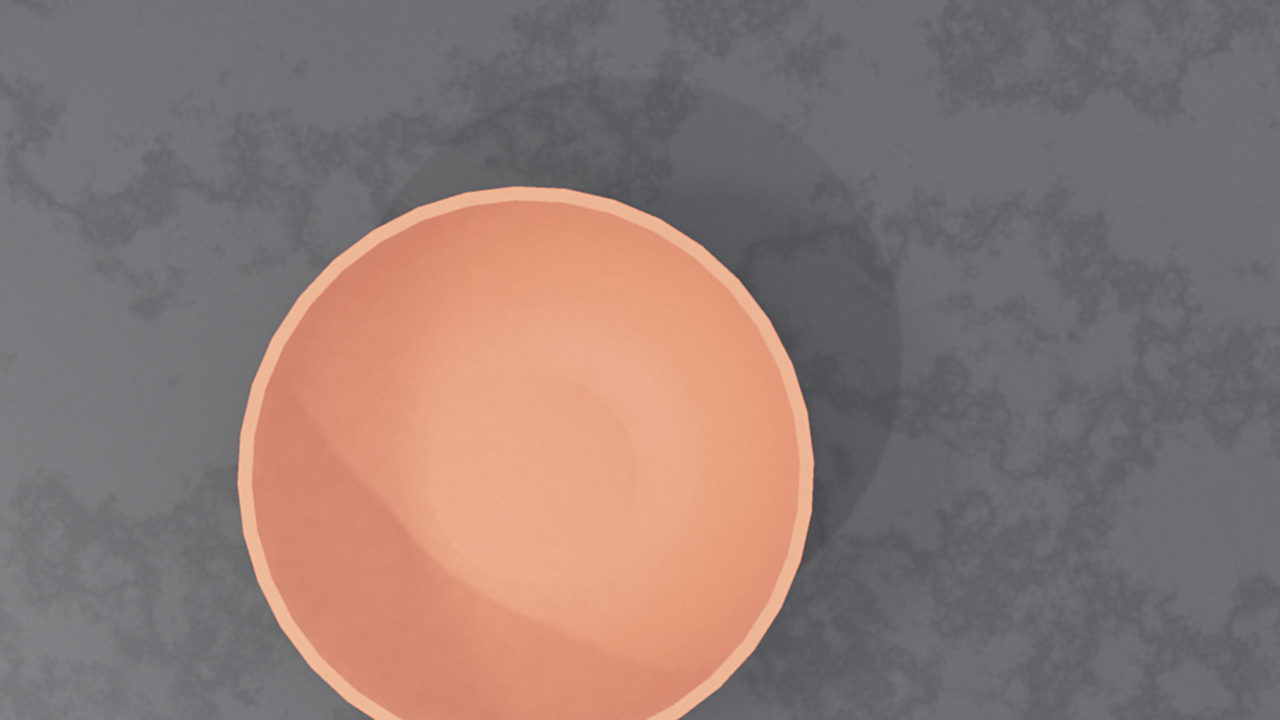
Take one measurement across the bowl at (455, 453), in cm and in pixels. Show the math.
Real size ≈ 12.7 cm
Endpoints: (240, 453), (811, 453)
Apparent size = 811 - 240 = 571 px
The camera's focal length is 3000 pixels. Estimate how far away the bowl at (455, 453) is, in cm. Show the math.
Distance = focal length × real size / apparent size = 3000 × 12.7 / 571 = 66.7 cm
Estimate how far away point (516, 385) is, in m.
0.713
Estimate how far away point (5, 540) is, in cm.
71.4
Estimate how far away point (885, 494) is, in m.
0.715
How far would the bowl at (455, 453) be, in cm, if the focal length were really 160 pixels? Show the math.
Distance = focal length × real size / apparent size = 160 × 12.7 / 571 = 3.6 cm
